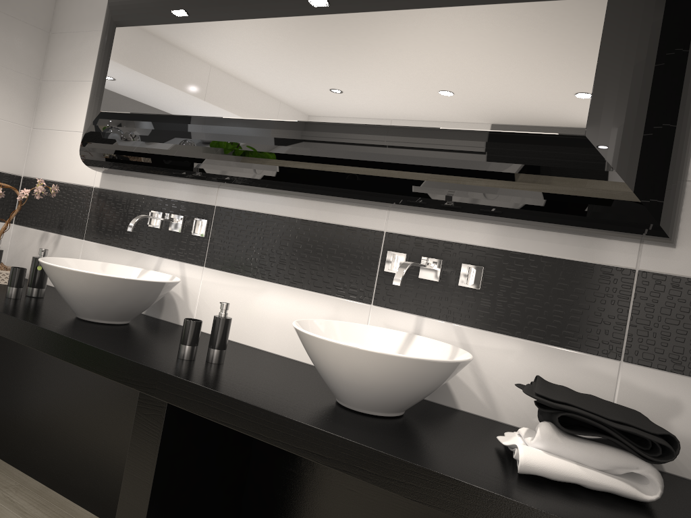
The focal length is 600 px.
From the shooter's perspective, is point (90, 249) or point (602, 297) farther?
point (90, 249)

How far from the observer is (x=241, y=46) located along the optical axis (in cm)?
234

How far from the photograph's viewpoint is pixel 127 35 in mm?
2694

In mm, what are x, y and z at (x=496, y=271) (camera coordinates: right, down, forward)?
(505, 108, 2004)

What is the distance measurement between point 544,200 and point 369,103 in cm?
67

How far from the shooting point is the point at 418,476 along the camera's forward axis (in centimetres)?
138

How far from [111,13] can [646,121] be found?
2.35 m

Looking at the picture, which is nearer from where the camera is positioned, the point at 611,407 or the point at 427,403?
the point at 611,407

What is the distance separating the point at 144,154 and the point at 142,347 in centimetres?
93

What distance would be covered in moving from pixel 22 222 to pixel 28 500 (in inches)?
60.1

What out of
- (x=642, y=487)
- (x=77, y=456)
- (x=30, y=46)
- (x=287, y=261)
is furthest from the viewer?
(x=30, y=46)

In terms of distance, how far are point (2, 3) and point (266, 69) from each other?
1.91m

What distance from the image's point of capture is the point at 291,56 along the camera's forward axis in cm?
221

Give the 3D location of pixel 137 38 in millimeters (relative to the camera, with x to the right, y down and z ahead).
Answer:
(-926, -895, 2660)

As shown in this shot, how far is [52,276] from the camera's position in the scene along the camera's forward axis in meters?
2.30

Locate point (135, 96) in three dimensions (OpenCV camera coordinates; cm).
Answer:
(-92, -63, 262)

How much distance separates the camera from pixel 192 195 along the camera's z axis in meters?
2.74

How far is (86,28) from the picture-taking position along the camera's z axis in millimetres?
3285

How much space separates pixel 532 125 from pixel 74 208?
245 cm

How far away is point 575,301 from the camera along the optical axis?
187 cm

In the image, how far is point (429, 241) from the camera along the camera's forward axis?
214 cm

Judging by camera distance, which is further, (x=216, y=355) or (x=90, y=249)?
(x=90, y=249)

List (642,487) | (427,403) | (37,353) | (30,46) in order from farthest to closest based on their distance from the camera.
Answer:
(30,46) → (37,353) → (427,403) → (642,487)
